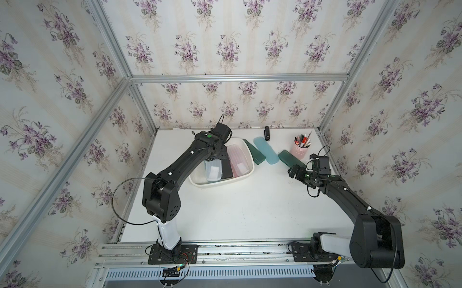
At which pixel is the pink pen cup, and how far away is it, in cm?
(302, 143), 101.5 cm
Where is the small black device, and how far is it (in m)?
(266, 132), 1.170 m
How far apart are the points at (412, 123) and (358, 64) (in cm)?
40.8
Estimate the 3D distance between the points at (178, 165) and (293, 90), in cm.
86.5
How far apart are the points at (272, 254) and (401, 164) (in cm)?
65.1
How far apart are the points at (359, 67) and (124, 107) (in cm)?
124.0
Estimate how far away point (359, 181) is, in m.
0.936
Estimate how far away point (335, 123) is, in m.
1.147
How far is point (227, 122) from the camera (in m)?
1.222
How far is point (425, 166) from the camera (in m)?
0.626
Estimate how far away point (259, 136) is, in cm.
119.7
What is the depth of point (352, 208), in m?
0.497
